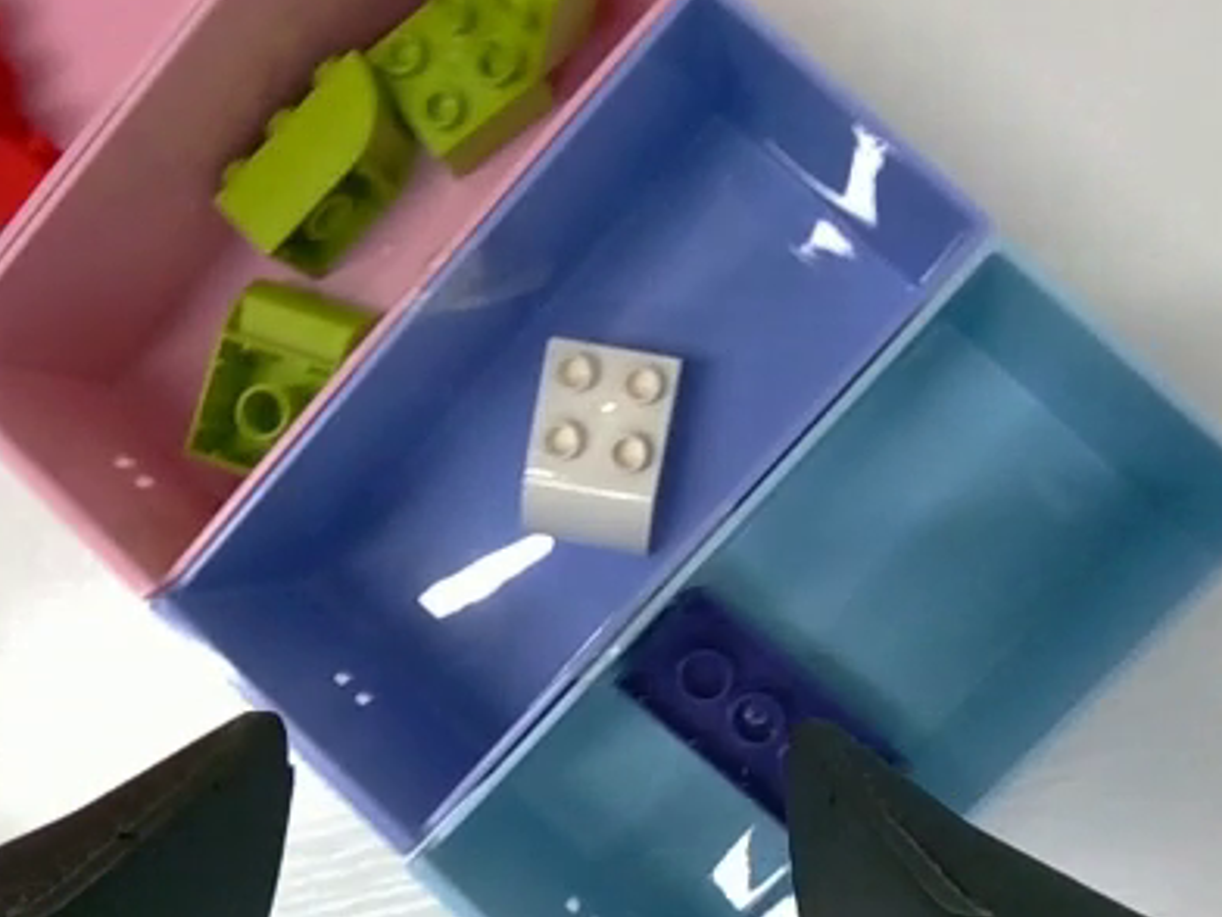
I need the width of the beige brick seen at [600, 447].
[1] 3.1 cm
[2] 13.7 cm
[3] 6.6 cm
1
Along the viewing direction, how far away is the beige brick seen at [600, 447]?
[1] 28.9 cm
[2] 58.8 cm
1
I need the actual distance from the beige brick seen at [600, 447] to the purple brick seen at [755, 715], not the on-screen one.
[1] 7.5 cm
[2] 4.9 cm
1
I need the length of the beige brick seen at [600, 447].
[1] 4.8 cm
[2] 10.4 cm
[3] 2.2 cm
1
